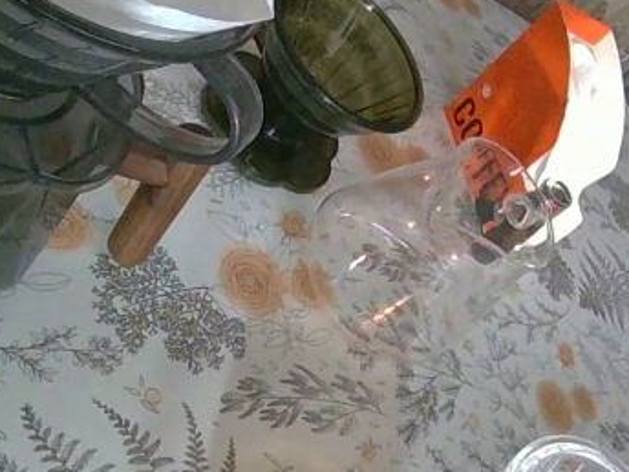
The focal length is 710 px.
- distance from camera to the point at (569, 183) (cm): 52
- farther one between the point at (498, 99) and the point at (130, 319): point at (498, 99)
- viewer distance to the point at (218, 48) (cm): 18
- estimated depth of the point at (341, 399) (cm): 38
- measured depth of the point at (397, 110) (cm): 41
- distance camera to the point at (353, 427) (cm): 38
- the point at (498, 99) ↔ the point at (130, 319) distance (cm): 35
